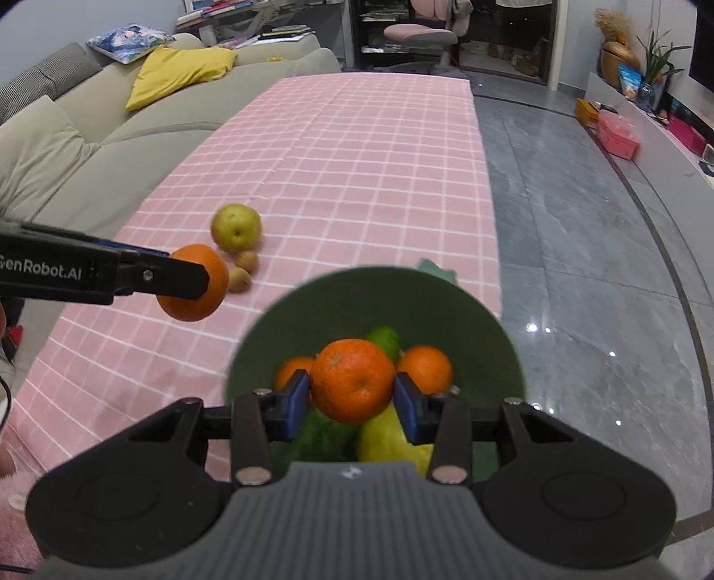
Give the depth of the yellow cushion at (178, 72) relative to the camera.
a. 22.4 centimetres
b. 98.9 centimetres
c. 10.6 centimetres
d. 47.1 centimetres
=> b
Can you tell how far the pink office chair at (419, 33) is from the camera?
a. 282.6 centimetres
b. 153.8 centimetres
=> b
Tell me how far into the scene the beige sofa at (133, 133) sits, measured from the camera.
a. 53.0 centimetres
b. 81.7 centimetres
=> b
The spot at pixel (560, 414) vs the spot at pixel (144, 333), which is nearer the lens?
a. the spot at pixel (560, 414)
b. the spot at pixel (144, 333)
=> b
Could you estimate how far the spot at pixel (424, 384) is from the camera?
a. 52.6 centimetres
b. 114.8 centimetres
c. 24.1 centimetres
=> c
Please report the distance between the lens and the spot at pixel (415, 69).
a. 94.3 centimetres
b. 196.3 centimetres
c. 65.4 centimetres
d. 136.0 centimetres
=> b
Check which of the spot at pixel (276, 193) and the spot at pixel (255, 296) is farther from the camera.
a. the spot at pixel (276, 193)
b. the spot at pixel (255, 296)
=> a
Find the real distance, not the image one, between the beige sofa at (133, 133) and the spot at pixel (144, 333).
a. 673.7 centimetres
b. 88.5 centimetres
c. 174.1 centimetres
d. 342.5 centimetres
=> b
